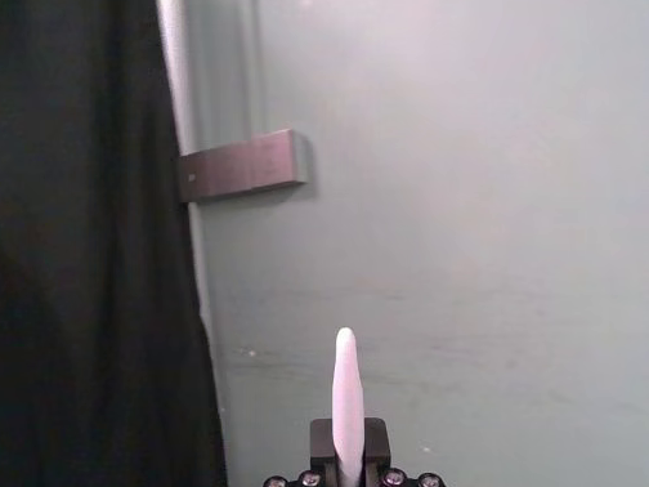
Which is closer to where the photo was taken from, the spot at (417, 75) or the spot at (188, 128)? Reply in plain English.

In the depth comparison of the spot at (417, 75) and the spot at (188, 128), the closer one is the spot at (417, 75).

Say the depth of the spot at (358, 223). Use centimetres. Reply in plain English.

The camera sees the spot at (358, 223) at a depth of 83.5 centimetres.

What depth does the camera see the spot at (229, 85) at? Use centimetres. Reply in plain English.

The camera sees the spot at (229, 85) at a depth of 95.1 centimetres.

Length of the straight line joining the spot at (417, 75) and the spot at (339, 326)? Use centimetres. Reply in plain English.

The spot at (339, 326) lies at a distance from the spot at (417, 75) of about 42.3 centimetres.

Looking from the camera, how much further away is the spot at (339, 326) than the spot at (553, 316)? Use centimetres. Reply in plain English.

The front-to-back separation from the spot at (553, 316) back to the spot at (339, 326) is 16.3 centimetres.

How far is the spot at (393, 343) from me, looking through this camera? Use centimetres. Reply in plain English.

The spot at (393, 343) appears at a camera distance of 81.6 centimetres.

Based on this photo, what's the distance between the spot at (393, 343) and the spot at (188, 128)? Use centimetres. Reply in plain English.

From the spot at (393, 343) to the spot at (188, 128) it is 57.0 centimetres.

